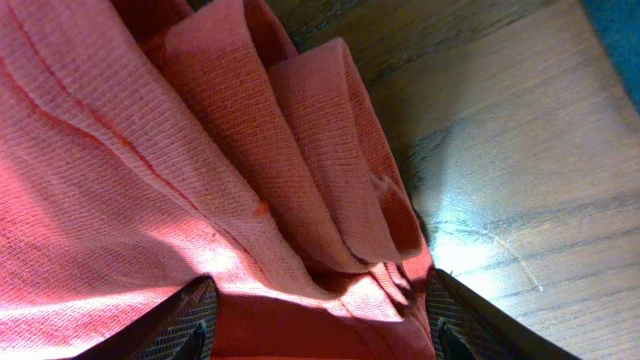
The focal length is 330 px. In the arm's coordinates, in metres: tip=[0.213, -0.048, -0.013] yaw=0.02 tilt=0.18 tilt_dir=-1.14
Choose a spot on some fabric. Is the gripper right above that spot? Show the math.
Fabric: pixel (196, 163)
Going straight down, the gripper lands at: (315, 286)
Offset right in the picture ~ -0.024 m
Offset up in the picture ~ 0.048 m
Picture right, in the arm's axes = (cos(yaw), sin(yaw)) = (cos(0.02), sin(0.02)) = (1.000, 0.020)
Picture up, in the arm's axes = (-sin(yaw), cos(yaw)) = (-0.020, 1.000)
Move = offset right * picture right + offset up * picture up = -0.024 * (1.000, 0.020) + 0.048 * (-0.020, 1.000) = (-0.025, 0.048) m
New position = tip + move = (0.213, -0.048) + (-0.025, 0.048) = (0.188, 0.000) m
Length of the move = sqrt((-0.025)**2 + 0.048**2) = 0.054 m
Lined up (within 0.02 m)? 0.054 >= 0.02, so no
